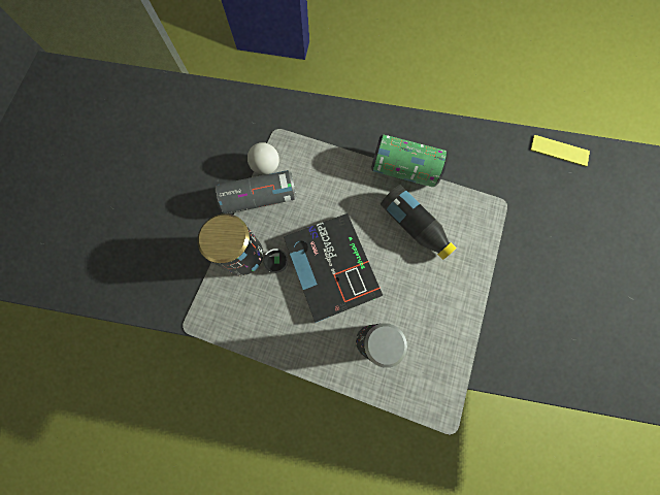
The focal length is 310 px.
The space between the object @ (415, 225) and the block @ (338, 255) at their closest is 6.0 cm.
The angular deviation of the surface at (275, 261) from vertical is 89°.
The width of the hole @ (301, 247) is 2.4 cm.
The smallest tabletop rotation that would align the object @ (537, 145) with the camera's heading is 72°.
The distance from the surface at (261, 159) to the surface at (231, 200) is 8.9 cm.
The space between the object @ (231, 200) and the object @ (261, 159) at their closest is 0.7 cm.
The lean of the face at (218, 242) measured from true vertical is 90°.
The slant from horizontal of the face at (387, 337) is 0°.
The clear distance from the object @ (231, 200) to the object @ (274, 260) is 8.0 cm.
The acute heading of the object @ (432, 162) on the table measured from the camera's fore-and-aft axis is 74°.
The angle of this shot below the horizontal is 75°.
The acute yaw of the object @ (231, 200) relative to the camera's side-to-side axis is 13°.
